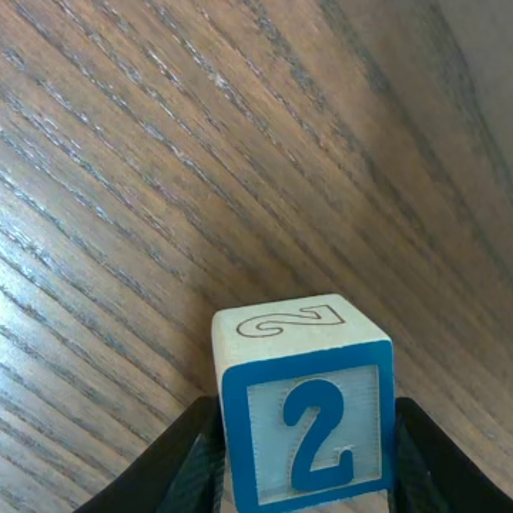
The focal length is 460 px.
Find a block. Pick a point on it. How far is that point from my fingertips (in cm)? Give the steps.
Where the fingertips would meet: pixel (296, 421), depth ≈ 9.5 cm
Block: pixel (302, 354), depth ≈ 7.8 cm
Ahead = object depth − fingertip depth = 7.8 − 9.5 = -1.7 cm
Right of the fingertips ≈ 0.1 cm
Down from the fingertips ≈ -1.7 cm
Distance = √(ahead² + right² + down²) = √((-1.7)² + 0.1² + (-1.7)²) = 2.4 cm
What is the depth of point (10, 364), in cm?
9.3
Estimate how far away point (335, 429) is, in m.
0.081
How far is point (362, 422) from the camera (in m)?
0.082
